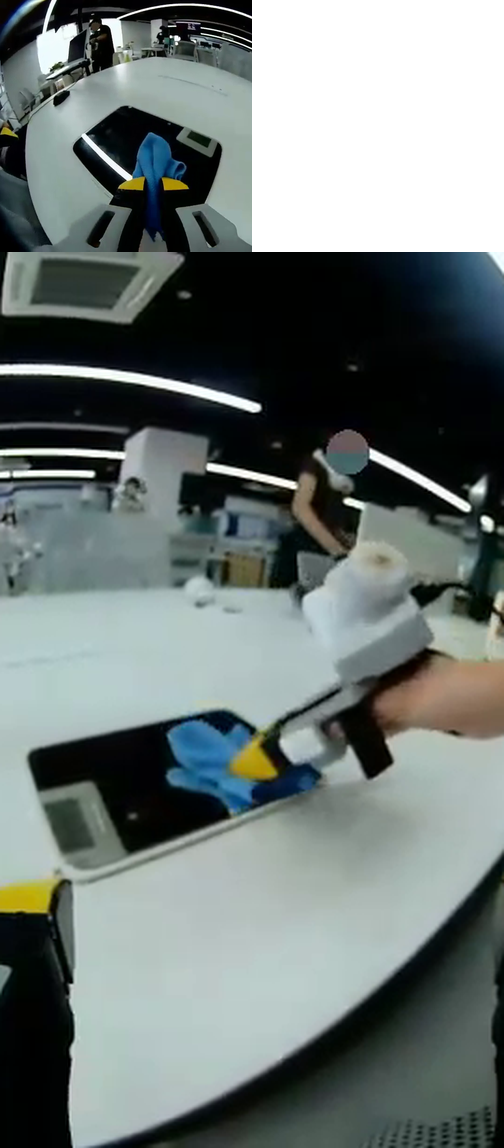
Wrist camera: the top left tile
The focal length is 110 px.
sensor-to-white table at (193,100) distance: 9.7 inches
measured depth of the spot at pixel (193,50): 51.4 inches
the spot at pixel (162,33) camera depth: 110.3 inches
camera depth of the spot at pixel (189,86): 12.4 inches
